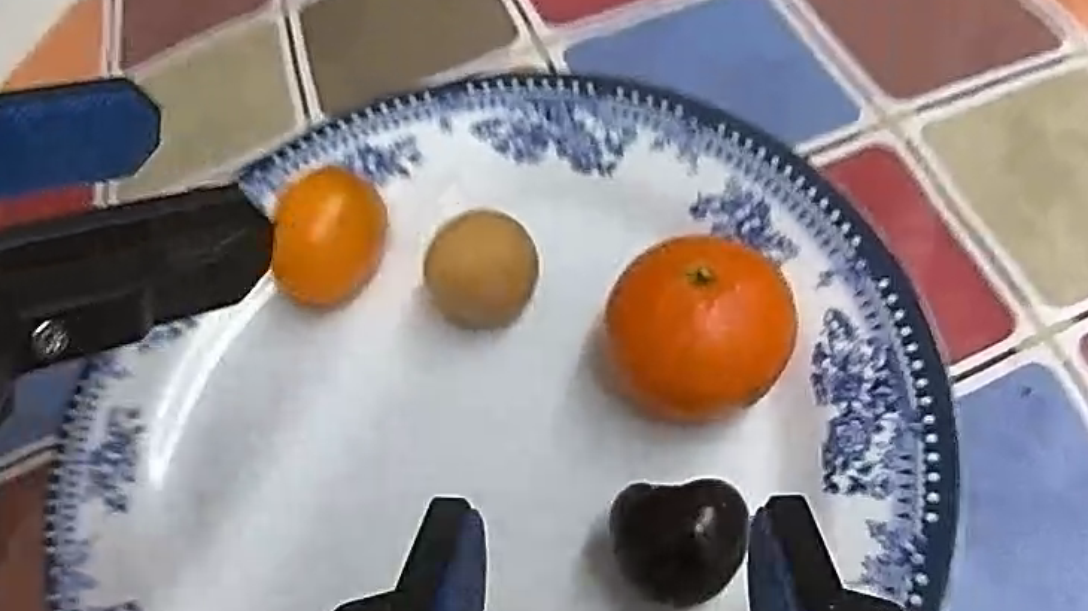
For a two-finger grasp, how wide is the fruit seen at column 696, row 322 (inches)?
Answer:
~1.5 in.
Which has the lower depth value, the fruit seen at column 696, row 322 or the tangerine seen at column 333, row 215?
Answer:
The fruit.
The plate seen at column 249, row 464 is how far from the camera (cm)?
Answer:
~21.0 cm.
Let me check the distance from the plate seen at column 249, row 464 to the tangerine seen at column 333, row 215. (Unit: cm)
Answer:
~6.5 cm.
